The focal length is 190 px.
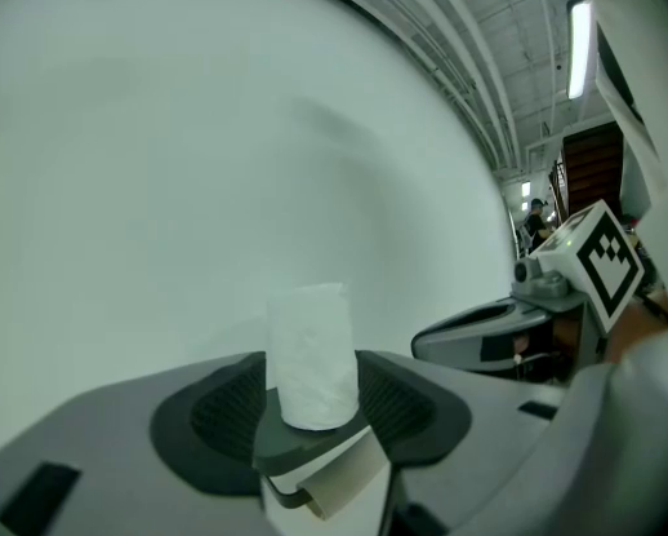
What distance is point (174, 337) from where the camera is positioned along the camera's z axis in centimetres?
12.8

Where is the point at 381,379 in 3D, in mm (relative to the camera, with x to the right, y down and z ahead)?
(26, 58, 95)

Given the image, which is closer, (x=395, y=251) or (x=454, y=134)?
(x=395, y=251)

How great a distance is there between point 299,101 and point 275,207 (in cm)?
19.8

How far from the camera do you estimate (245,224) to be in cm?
17.8

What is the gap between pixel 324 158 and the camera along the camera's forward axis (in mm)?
257

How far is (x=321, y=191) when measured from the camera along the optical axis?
0.805ft

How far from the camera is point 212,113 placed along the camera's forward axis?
0.159m

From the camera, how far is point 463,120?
1.458 metres

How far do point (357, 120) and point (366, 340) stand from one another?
0.395m

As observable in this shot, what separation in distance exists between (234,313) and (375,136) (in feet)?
1.362

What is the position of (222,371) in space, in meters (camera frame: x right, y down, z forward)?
(-0.053, 0.051, 0.079)

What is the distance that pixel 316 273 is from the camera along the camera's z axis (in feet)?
0.741

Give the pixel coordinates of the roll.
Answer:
[314, 350]

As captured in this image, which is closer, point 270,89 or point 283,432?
point 283,432

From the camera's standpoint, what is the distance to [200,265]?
14.8cm

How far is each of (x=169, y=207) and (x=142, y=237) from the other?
0.117 feet

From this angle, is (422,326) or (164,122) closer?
(164,122)
